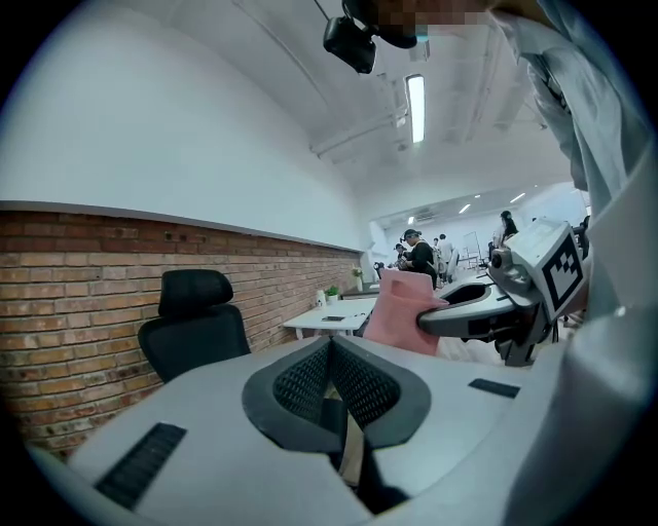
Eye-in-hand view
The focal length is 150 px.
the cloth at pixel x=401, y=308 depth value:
173 mm
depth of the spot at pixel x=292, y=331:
1304 mm
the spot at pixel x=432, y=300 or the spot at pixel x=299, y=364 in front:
the spot at pixel x=299, y=364
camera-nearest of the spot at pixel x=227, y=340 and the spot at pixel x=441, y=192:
the spot at pixel x=227, y=340
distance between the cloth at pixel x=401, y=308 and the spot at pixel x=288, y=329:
1304 mm
